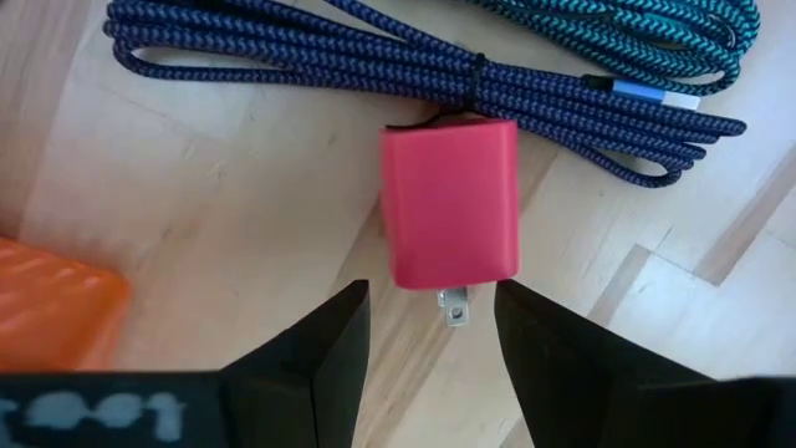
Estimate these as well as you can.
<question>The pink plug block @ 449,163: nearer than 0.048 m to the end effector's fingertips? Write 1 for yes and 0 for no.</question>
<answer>1</answer>
